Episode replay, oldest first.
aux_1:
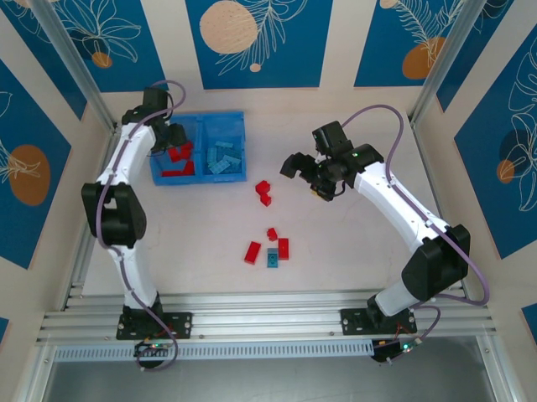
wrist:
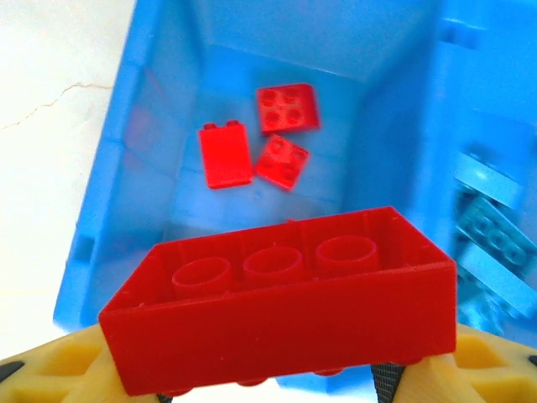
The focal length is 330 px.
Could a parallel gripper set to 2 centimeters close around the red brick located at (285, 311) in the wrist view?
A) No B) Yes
A)

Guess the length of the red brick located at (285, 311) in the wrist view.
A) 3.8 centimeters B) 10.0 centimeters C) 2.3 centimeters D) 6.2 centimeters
D)

